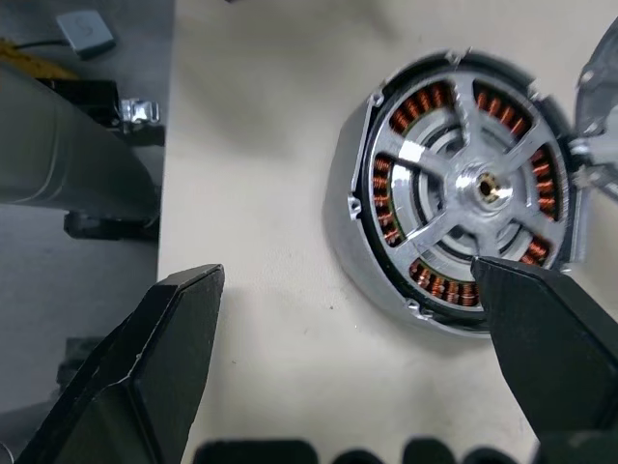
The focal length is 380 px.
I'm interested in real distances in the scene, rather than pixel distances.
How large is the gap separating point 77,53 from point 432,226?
885mm

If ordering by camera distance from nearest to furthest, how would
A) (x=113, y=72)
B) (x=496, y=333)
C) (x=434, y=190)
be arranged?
(x=496, y=333)
(x=434, y=190)
(x=113, y=72)

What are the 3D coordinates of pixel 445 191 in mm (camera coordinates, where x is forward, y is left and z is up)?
(123, -46, 13)

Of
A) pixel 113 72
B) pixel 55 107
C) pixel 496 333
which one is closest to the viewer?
pixel 496 333

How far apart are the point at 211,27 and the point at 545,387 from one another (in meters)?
0.15

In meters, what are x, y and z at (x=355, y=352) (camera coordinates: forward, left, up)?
(0.135, -0.018, -0.043)

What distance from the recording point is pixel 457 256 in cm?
12.4

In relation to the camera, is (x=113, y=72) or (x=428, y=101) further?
(x=113, y=72)

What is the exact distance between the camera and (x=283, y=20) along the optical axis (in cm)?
14.4

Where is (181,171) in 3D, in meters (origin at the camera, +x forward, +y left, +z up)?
(0.128, 0.042, 0.021)

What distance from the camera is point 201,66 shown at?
0.443 feet

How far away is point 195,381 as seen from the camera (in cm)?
8.2

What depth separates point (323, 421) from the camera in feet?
0.42

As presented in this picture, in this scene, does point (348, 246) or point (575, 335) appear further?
point (348, 246)

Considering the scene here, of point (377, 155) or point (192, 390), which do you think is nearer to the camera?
point (192, 390)

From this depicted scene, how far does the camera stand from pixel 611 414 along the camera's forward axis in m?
0.06

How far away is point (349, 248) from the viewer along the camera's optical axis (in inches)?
4.96

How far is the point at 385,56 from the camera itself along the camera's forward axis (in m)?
0.16

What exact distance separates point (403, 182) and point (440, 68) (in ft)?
0.14

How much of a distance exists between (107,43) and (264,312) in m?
0.86

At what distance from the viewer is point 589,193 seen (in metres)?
0.13

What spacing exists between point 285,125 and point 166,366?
0.10 m

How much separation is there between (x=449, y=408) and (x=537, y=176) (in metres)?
0.09
